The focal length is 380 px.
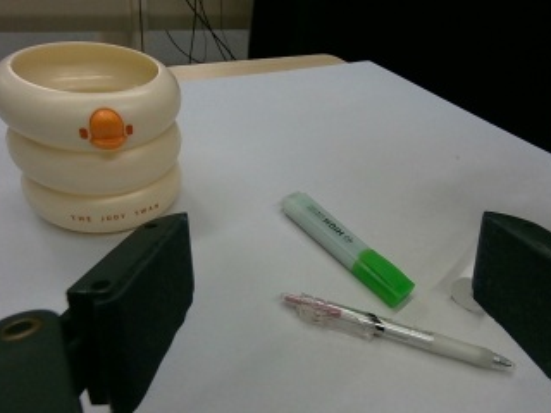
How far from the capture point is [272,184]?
337mm

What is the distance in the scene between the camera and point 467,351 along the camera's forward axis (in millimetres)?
220

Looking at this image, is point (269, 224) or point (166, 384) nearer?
point (166, 384)

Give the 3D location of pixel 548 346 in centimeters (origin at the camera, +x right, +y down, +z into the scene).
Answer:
(5.6, 2.9, 7.2)

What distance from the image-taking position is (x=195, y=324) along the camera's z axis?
221 mm

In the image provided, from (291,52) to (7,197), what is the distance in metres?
1.362

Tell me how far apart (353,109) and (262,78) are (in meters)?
0.137

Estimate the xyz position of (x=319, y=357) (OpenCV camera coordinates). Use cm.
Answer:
(2.6, 8.7, 21.5)

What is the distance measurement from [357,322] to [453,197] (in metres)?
0.208

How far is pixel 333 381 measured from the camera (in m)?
0.205

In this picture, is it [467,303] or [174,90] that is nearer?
[174,90]

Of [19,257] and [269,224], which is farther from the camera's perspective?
[269,224]

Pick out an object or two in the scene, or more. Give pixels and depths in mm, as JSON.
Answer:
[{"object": "cup", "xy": [86, 133], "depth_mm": 206}, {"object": "pen", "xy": [388, 327], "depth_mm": 228}]

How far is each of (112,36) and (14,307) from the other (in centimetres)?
180.0

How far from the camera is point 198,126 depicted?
0.397 meters

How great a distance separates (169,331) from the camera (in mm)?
84

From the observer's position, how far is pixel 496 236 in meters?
0.084

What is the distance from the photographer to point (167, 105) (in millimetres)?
232
